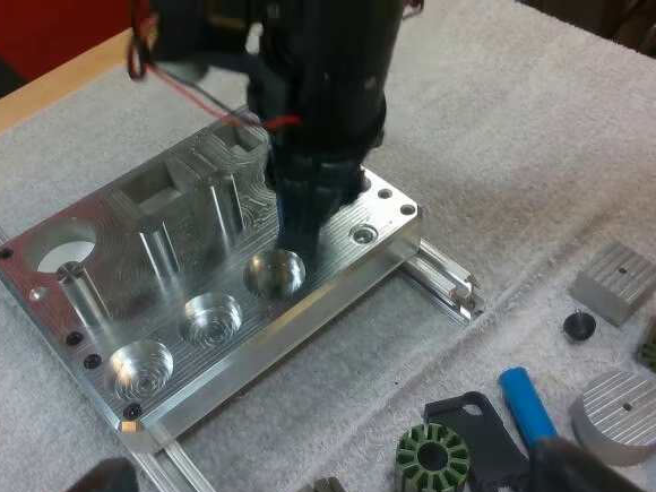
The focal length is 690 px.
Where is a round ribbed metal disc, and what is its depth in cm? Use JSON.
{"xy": [614, 413], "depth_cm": 39.0}
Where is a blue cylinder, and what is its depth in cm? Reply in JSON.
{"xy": [532, 417], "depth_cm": 40.2}
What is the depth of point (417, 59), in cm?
64.4
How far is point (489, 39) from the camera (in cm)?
65.4
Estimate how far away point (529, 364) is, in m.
0.439
